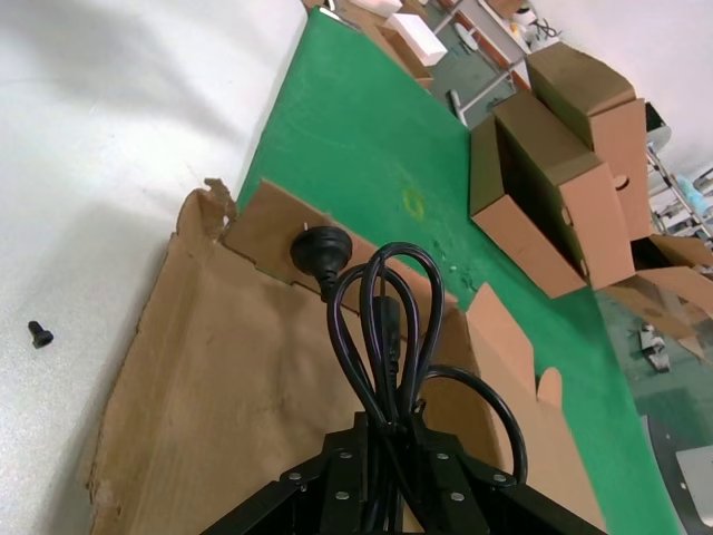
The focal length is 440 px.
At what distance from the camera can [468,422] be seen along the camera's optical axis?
0.950 ft

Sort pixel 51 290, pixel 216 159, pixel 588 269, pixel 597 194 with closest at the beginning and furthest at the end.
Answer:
pixel 51 290, pixel 216 159, pixel 597 194, pixel 588 269

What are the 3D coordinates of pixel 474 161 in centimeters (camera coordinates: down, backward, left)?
(-15.9, -63.5, -16.8)

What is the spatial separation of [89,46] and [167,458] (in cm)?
28.0

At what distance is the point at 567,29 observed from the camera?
13.515 ft

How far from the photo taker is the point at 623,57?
414.1 cm

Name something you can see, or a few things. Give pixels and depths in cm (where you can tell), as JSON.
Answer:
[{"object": "plug", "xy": [320, 249], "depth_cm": 25.4}, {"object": "cord", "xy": [378, 322]}]

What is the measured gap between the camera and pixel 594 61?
48.7 cm

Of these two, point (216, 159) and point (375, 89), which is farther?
point (375, 89)

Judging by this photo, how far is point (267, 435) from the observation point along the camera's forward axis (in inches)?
9.42

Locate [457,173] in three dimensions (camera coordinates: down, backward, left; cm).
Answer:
(-13.1, -59.1, -13.3)

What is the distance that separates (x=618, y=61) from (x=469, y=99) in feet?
5.84

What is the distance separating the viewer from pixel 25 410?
182 millimetres

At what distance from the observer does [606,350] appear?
0.64 metres

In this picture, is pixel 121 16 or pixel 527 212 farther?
pixel 527 212

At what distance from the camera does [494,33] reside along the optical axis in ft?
7.90

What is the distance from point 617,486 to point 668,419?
126.16 inches

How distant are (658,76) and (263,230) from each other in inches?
205.77
